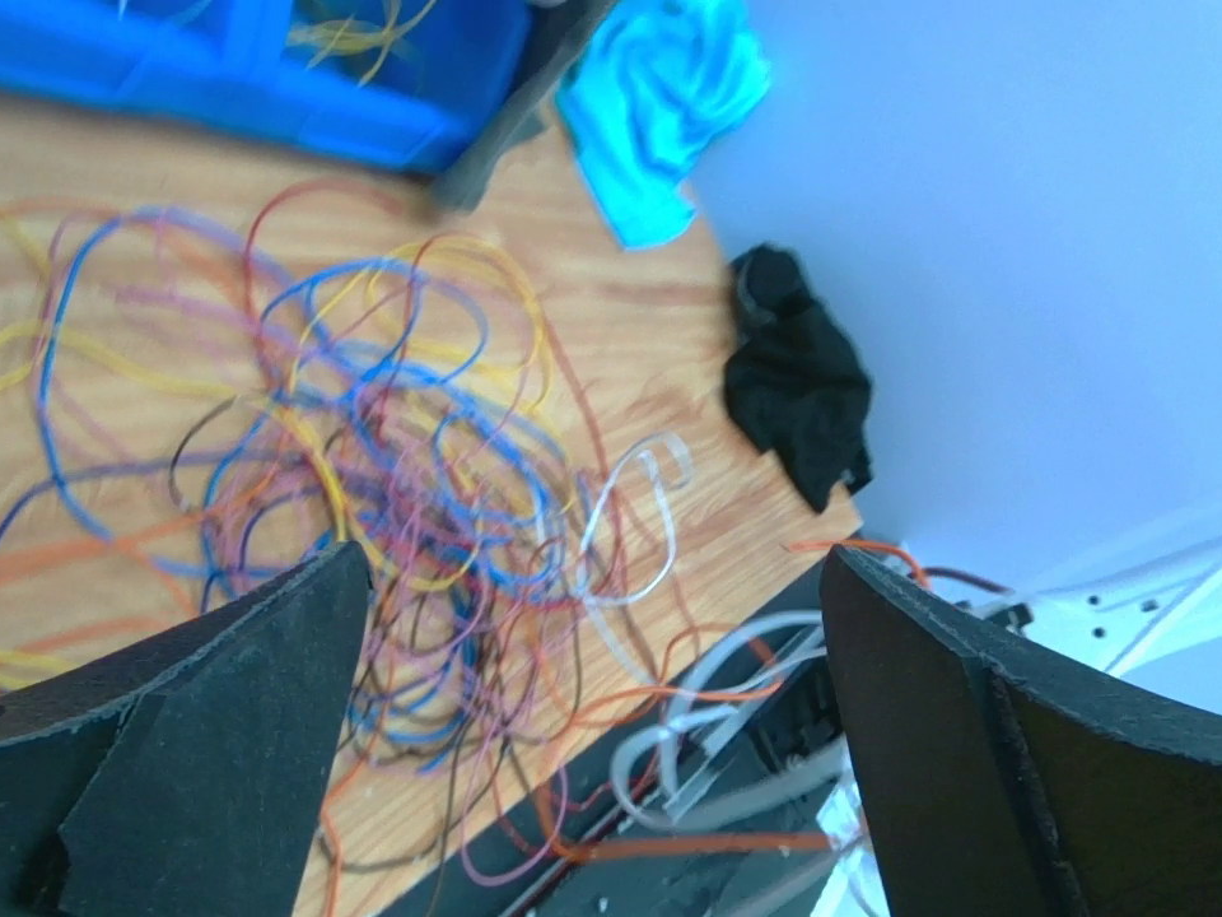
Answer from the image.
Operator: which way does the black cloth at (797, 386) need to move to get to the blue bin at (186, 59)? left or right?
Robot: Left.
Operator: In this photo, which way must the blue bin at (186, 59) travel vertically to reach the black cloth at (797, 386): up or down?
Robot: Down.
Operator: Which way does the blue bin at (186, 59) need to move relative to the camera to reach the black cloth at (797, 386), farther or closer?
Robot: Farther.
